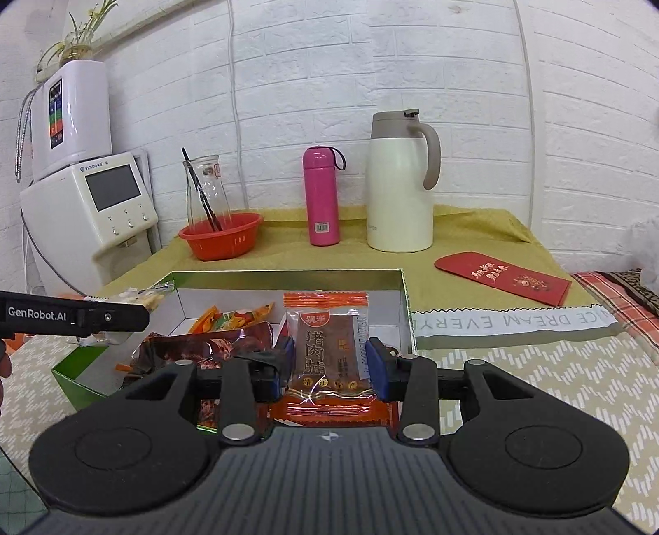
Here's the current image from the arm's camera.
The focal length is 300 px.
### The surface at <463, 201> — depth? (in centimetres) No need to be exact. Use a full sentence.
The surface at <463, 201> appears at a camera distance of 62 cm.

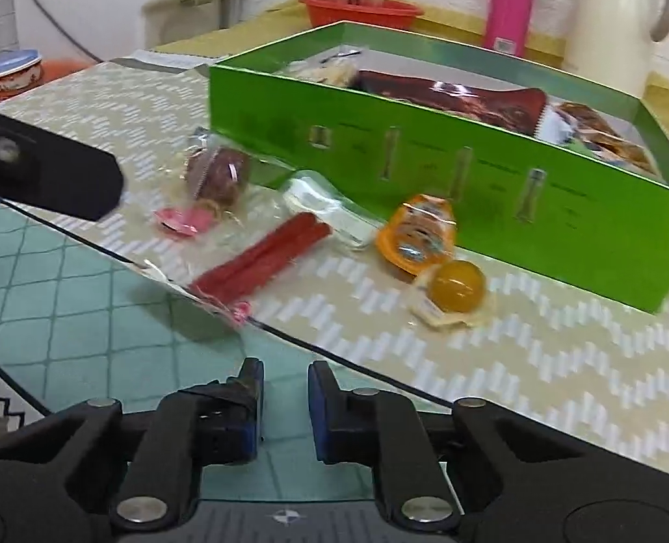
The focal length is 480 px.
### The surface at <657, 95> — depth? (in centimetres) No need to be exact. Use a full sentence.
The surface at <657, 95> appears at a camera distance of 59 cm.

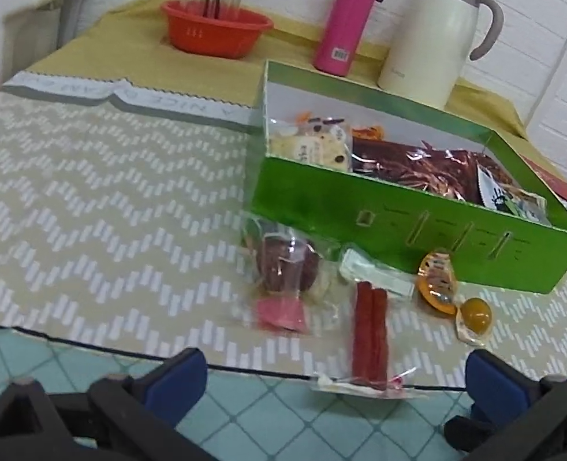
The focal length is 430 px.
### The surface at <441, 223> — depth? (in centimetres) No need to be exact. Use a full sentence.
The surface at <441, 223> appears at a camera distance of 28 cm.

